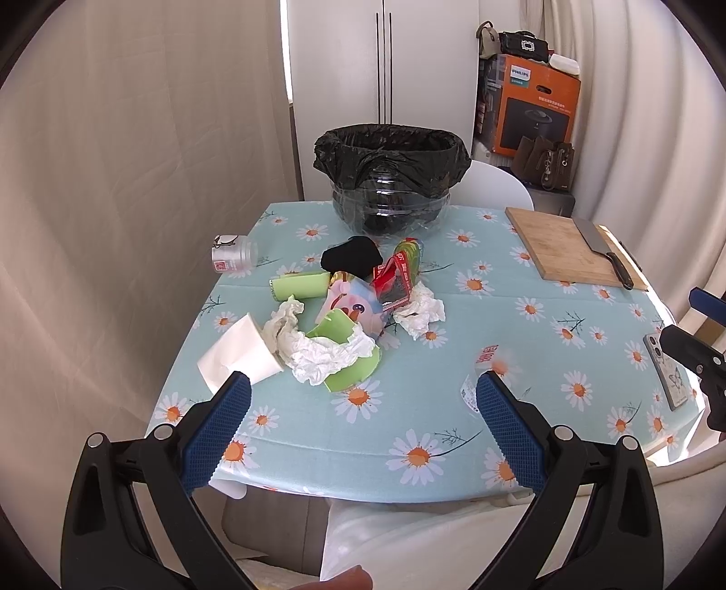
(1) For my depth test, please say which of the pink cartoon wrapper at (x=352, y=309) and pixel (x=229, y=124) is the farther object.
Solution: pixel (x=229, y=124)
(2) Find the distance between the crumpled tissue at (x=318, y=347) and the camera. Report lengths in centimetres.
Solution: 32 cm
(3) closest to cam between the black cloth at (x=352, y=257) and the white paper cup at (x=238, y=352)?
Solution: the white paper cup
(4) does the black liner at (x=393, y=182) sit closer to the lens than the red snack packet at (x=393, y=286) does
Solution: nope
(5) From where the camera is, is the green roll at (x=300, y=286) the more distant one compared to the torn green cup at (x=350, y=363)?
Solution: yep
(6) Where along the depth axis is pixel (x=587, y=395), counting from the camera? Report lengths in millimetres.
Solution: 272 mm
